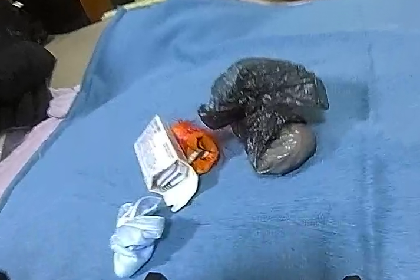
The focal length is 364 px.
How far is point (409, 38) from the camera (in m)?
0.395
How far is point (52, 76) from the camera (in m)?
0.744
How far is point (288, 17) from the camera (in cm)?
57.7
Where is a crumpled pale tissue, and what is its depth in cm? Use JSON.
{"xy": [135, 233], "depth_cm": 28.0}
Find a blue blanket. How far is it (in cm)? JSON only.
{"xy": [419, 181], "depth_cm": 24.4}
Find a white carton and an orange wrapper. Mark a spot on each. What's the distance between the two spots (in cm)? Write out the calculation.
White carton: pixel (162, 165), depth ≈ 32.9 cm
Orange wrapper: pixel (196, 145), depth ≈ 33.6 cm
Gap in the image plane ≈ 3.6 cm
Depth gap = 33.6 - 32.9 = 0.7 cm
Straight-line distance = √(gap in the image plane² + depth gap²) = √(3.6² + 0.7²) = 3.7 cm
